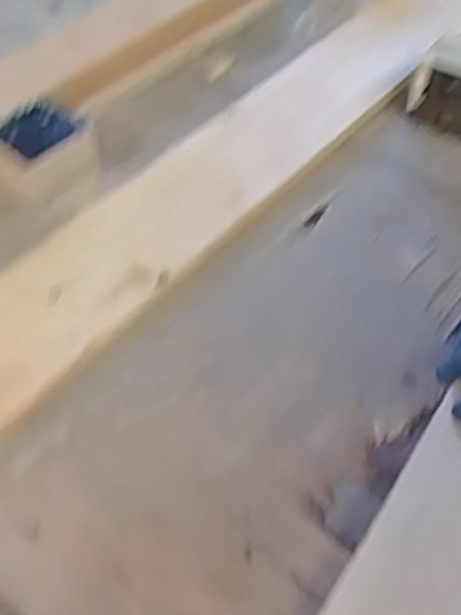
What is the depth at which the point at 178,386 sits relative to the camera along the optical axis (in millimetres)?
622

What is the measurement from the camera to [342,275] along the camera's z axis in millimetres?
710

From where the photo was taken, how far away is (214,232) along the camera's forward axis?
721 millimetres

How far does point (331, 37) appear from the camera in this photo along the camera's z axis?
93.5 cm

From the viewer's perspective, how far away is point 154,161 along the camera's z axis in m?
0.78

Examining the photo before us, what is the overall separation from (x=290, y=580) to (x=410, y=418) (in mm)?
176

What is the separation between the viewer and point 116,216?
72.5 cm

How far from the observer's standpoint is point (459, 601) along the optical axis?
1.582 feet

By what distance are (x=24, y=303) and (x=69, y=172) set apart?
6.68 inches

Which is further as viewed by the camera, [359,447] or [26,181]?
[26,181]

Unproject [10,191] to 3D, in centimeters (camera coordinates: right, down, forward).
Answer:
(-23.5, -12.4, 72.1)

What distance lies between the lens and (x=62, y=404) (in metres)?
0.61

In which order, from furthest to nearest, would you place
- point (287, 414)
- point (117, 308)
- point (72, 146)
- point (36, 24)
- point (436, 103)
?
point (36, 24) → point (436, 103) → point (72, 146) → point (117, 308) → point (287, 414)

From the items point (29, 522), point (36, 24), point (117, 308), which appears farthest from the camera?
point (36, 24)

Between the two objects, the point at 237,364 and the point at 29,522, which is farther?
the point at 237,364

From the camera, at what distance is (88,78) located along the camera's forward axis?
33.40 inches

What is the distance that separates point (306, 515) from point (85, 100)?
0.58 m

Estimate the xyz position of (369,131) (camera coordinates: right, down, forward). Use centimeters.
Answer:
(17.0, -21.6, 84.6)

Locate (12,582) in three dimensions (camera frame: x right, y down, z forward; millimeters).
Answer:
(-165, 207, 522)

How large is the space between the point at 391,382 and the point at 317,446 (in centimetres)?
9.6

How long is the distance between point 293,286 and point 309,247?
0.207ft

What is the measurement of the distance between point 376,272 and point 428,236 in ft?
0.25

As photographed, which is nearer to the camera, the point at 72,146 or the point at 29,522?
the point at 29,522
